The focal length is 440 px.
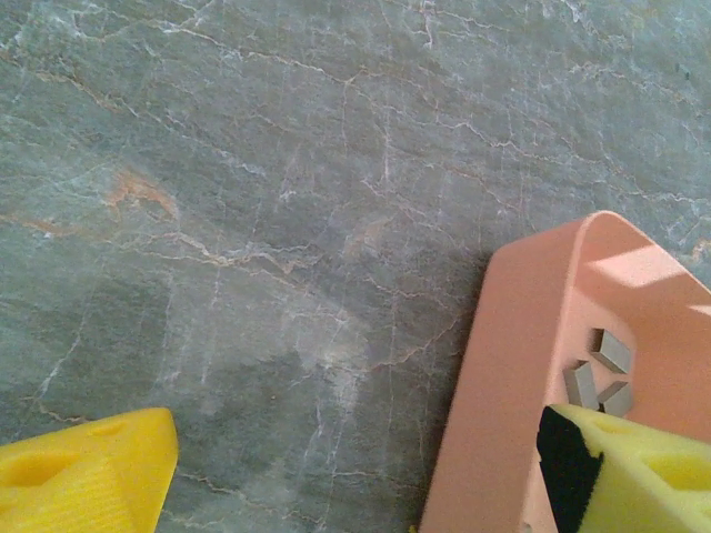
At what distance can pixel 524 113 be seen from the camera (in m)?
0.21

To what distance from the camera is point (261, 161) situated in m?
0.15

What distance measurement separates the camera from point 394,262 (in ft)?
0.55

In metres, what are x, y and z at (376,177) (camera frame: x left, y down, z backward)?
(-0.010, -0.034, -0.167)

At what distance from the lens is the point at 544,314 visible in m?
0.14

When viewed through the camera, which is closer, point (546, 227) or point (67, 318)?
point (67, 318)

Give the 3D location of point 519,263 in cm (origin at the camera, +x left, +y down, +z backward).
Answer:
(-6.2, -0.1, -15.9)

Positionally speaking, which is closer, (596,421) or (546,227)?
(596,421)

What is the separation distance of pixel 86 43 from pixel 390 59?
0.353 ft

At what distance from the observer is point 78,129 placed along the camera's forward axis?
12.2 centimetres

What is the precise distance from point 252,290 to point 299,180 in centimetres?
4.2

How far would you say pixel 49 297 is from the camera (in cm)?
11.5

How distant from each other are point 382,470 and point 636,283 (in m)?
0.14

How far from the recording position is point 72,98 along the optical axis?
0.402 feet

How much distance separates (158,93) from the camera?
133 millimetres

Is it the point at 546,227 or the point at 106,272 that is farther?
the point at 546,227

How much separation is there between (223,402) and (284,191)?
71 mm

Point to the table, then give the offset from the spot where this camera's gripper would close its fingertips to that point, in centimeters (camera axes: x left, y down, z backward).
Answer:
(278, 222), offset (2.5, -5.0, -5.3)
